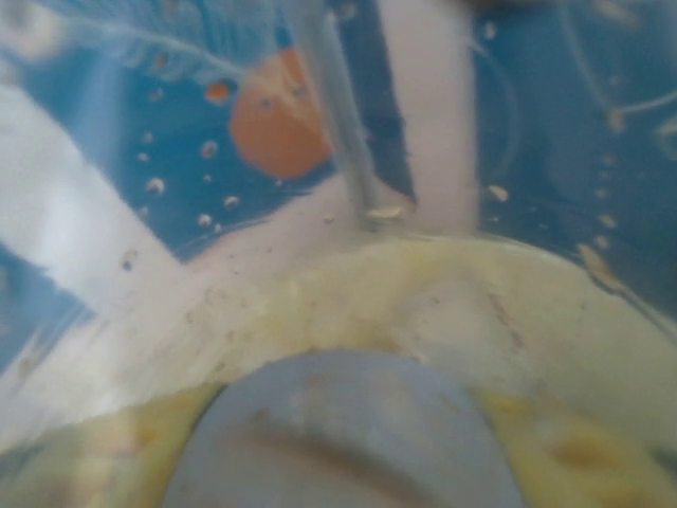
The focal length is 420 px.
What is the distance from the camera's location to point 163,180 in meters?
0.48

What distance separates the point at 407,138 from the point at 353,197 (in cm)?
21.2

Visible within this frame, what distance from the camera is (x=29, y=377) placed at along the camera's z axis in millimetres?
545

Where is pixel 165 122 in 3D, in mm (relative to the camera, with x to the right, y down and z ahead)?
(-181, -140, 439)

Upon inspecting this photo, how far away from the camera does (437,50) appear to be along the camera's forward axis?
0.988ft

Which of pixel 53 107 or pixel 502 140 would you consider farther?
pixel 53 107

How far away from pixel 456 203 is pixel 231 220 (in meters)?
0.30

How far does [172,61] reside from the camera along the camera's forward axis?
1.343ft

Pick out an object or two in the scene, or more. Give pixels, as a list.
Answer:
- clear bottle [339, 160]

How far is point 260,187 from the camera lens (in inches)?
21.48

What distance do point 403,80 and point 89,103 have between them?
0.30 meters

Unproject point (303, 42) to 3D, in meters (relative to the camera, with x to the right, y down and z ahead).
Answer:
(-0.036, -0.229, 0.449)

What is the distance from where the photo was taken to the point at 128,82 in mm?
401

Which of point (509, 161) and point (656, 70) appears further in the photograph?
point (509, 161)

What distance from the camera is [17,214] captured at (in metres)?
0.42

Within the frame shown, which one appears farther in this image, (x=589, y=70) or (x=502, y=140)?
(x=502, y=140)

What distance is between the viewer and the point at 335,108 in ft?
1.66

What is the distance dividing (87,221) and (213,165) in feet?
0.50
